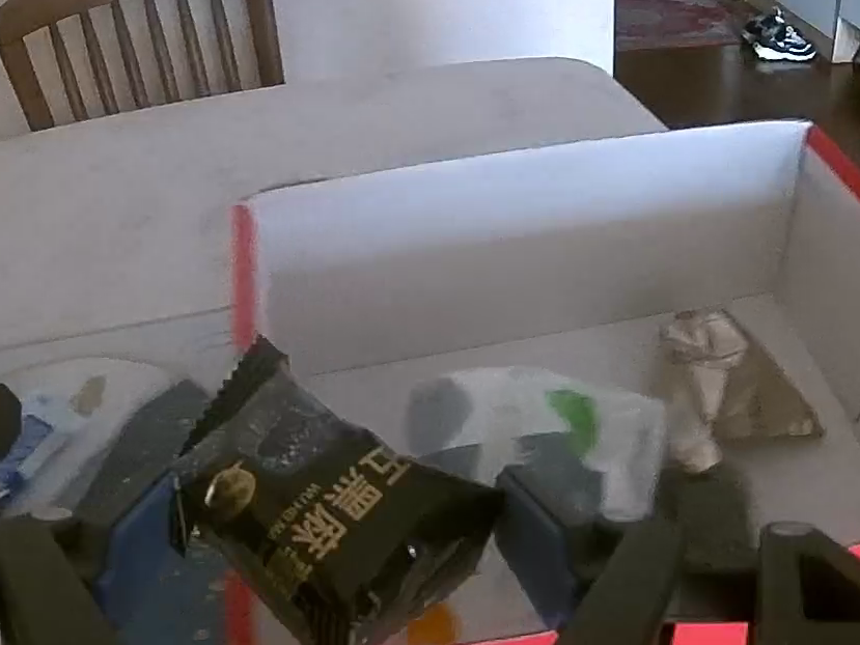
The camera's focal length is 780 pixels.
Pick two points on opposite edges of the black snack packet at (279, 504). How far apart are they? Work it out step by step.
Actual span ≈ 5.1 cm
Opposite edges: (189, 448), (437, 602)
Span in pixels = √((437 - 189)² + (602 - 448)²) = 292 px
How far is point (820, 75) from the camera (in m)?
2.118
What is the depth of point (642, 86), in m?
2.158
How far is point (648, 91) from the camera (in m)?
2.139
